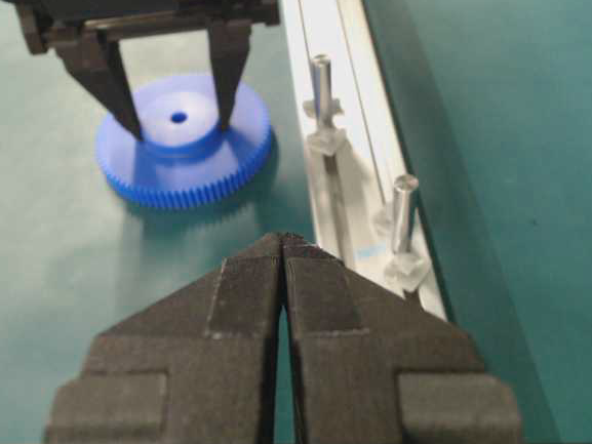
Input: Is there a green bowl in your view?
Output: No, there isn't one.
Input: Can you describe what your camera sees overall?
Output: A blue toothed gear with a hole in its middle is at the upper left, between two dark gripper-like prongs. To its right, a silver-white rail with two upright metal pins runs across a dark green surface. Black gripper fingers fill the bottom of the view.
Input: The gear seen at (x=190, y=177) vs the shaft seen at (x=403, y=208): is the first one farther from the camera? (yes/no)
Output: Yes.
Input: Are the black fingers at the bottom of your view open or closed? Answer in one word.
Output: Closed
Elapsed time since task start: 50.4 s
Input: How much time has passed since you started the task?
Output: 50.4 seconds have passed since I started the task.
